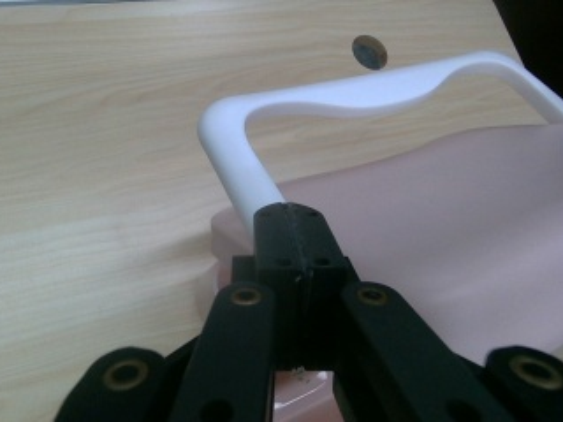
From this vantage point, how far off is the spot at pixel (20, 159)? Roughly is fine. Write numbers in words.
Three hundred eleven millimetres

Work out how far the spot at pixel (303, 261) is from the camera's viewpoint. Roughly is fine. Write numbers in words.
Eighty-five millimetres

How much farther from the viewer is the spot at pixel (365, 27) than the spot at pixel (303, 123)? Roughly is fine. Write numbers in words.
Sixty-five millimetres

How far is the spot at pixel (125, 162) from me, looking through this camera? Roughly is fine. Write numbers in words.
Three hundred forty-three millimetres

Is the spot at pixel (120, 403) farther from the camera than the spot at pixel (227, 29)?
No

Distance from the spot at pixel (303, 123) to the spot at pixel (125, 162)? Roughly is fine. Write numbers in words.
One hundred ninety millimetres

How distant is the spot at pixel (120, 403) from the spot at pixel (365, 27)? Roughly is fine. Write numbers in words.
Five hundred seventeen millimetres

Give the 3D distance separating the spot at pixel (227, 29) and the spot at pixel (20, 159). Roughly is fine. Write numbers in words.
Two hundred fifty-one millimetres

